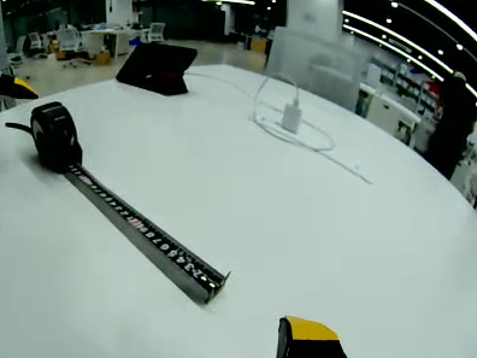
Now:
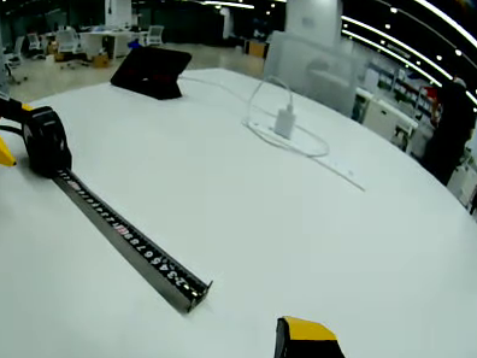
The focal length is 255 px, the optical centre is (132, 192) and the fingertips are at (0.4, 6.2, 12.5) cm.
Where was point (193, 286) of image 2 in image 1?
[210, 278]
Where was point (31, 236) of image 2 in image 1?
[43, 232]
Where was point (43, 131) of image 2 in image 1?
[54, 127]
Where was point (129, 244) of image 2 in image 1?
[145, 237]
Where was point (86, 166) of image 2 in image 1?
[96, 161]
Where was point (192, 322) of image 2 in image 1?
[209, 314]
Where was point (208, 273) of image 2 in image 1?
[226, 263]
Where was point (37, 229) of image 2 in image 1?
[49, 224]
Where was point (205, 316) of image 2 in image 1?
[222, 307]
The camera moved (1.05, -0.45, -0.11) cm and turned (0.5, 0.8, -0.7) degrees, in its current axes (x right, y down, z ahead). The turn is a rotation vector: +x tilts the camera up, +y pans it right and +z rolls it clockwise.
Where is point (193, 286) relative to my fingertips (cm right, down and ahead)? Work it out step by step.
Match in image 1: (210, 278)
Lens distortion: too large to triangulate
Depth by eye: about 19.3 cm
Right of the camera: about 4.9 cm
Down from the camera: about 7.6 cm
From the fingertips = (right, down, depth) - fingertips = (4.9, 7.6, 19.3) - (0.4, 6.2, 12.5) = (4.5, 1.4, 6.8) cm
Would closing now pinch that exact spot? no
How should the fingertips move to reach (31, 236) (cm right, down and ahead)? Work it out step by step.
Match in image 1: (43, 232)
Lens distortion: small
With the camera's turn undone = (43, 232) rotated by (-0.5, -0.8, 0.7) degrees = (38, 233)
Shift in x = 38 - 31 = 7 px, too small to triangulate
Depth by eye: about 25.1 cm
Right of the camera: about -10.6 cm
Down from the camera: about 4.6 cm
From the fingertips = (right, down, depth) - fingertips = (-10.6, 4.6, 25.1) - (0.4, 6.2, 12.5) = (-11.0, -1.6, 12.6) cm
Would closing now pinch that exact spot? no
